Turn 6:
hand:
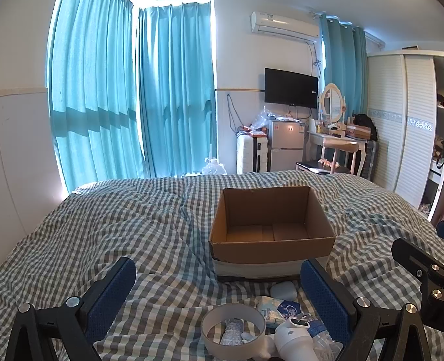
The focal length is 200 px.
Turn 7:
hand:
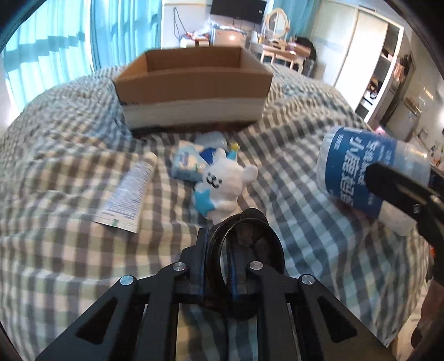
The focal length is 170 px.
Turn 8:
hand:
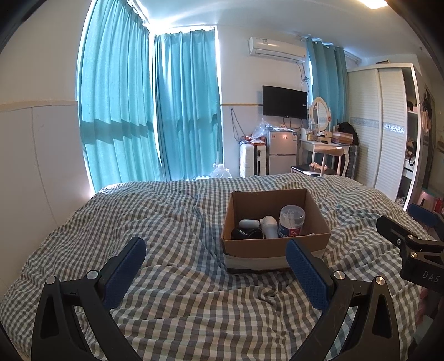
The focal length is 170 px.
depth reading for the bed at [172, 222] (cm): 47.9
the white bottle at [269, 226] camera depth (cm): 41.9
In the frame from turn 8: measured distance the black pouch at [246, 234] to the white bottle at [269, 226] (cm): 8.0
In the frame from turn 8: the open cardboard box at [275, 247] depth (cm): 29.2
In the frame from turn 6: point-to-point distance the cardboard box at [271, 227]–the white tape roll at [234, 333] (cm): 31.9
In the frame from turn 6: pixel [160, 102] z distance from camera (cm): 223.1
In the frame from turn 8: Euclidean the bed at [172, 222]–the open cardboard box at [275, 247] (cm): 30.1
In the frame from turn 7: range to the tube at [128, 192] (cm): 13.1
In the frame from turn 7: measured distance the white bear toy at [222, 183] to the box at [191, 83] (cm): 13.9
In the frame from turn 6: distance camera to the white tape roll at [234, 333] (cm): 20.6
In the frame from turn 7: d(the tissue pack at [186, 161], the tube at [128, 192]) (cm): 7.7
